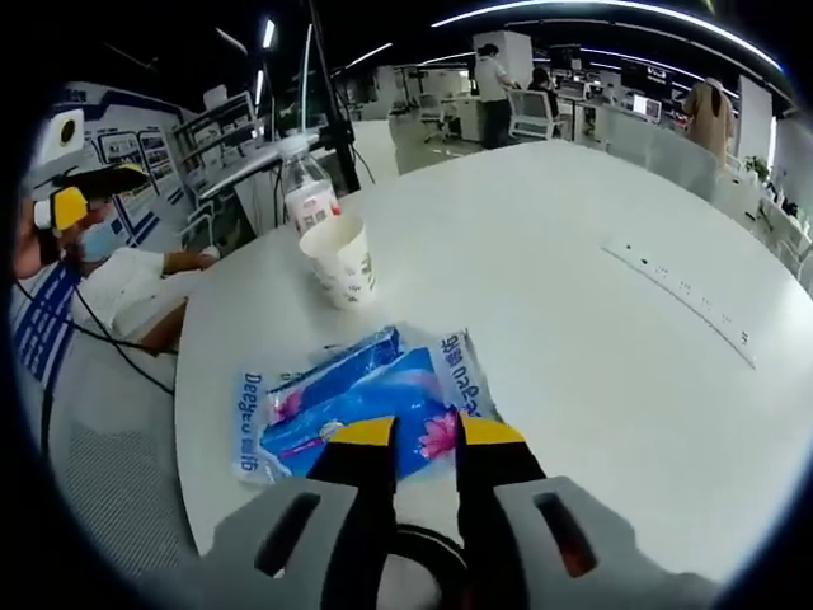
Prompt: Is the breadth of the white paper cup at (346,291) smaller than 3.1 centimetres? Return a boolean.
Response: False

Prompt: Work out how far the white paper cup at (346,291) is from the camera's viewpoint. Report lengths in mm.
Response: Approximately 254 millimetres

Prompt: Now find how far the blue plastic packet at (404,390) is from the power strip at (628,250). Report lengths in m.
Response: Approximately 0.347 metres

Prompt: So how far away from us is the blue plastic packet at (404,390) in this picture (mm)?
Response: Approximately 170 millimetres

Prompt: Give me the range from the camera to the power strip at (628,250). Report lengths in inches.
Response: Approximately 11.3 inches

